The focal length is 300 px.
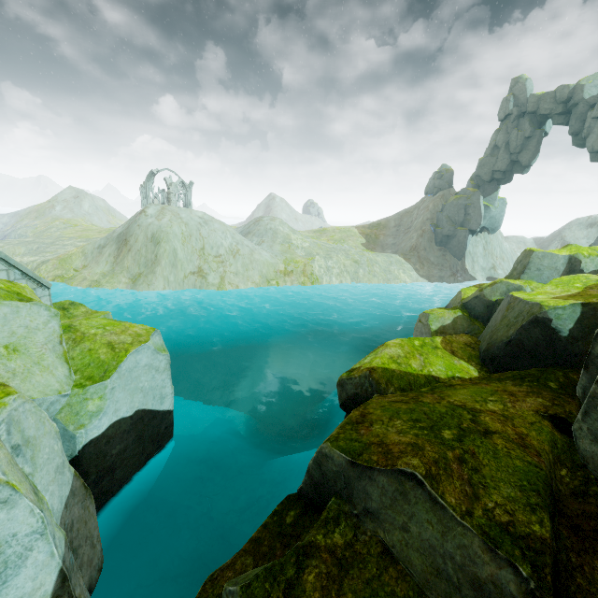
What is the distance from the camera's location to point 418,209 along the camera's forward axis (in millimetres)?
57094

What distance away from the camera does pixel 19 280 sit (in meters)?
10.2

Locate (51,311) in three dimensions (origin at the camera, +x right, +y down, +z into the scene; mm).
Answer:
(-7039, 359, 8516)

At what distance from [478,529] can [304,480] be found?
12.4 ft

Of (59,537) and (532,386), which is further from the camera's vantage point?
(532,386)

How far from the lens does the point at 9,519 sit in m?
3.72

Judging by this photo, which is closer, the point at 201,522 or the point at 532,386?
the point at 532,386

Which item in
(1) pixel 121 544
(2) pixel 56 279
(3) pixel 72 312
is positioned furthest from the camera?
(2) pixel 56 279

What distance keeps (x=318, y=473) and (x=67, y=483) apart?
15.8 ft

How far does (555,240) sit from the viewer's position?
64.9m

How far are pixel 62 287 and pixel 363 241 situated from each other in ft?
146

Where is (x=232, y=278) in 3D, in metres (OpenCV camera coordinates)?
(-7.88, -2.37, 35.25)

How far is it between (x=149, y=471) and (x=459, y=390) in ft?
34.9

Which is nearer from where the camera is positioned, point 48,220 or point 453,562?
point 453,562

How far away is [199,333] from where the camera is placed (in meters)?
29.3

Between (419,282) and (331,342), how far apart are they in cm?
1971

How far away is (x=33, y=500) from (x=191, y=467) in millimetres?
10268

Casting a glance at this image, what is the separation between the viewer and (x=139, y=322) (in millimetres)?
28781

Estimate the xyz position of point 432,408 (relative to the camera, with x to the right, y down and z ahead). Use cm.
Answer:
(287, 237, 645)

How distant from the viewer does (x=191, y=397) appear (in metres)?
25.7

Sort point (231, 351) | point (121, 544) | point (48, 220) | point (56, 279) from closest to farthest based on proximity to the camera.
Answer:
point (121, 544)
point (231, 351)
point (56, 279)
point (48, 220)

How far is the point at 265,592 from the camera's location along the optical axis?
441cm

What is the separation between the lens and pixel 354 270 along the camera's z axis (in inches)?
1693
